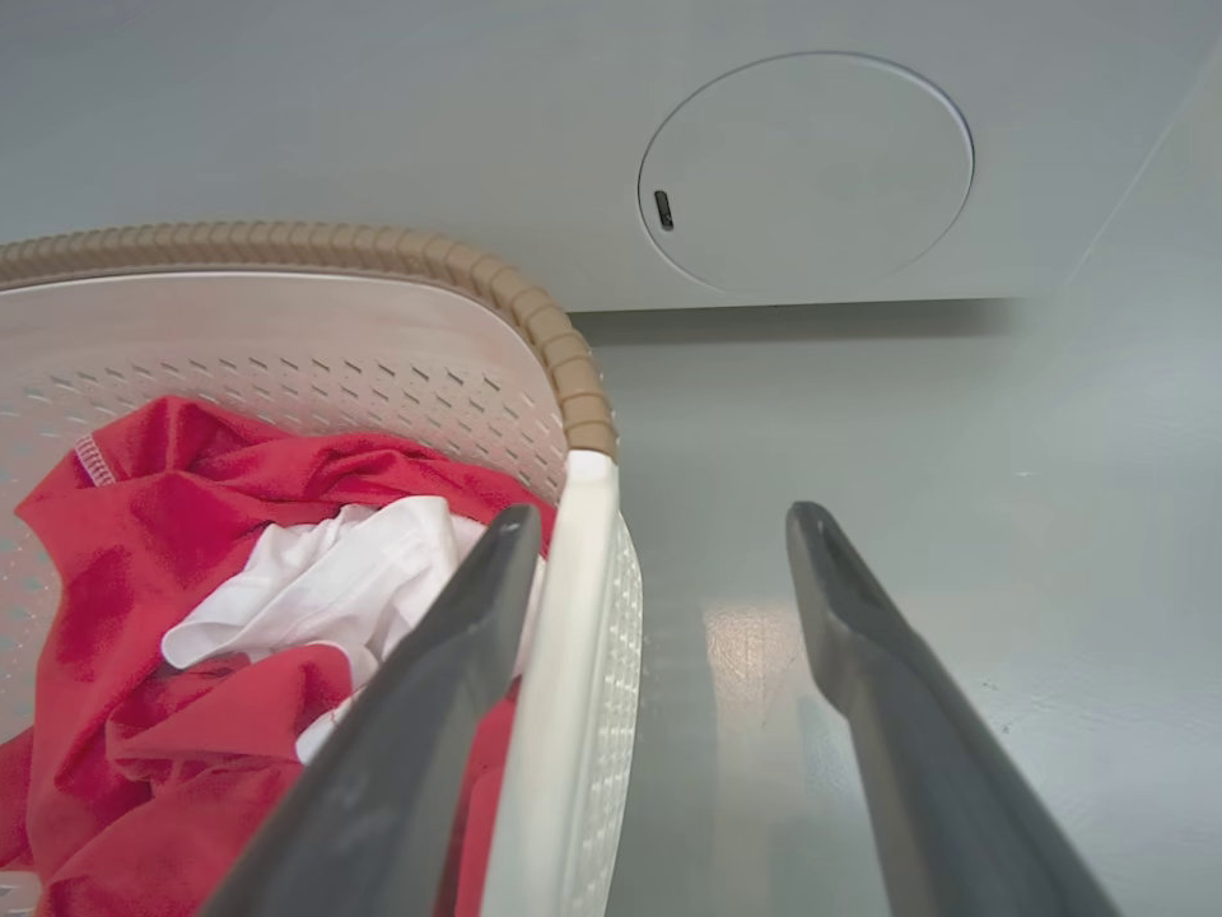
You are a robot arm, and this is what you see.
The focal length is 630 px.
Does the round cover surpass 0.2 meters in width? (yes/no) no
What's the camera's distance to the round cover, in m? 0.212
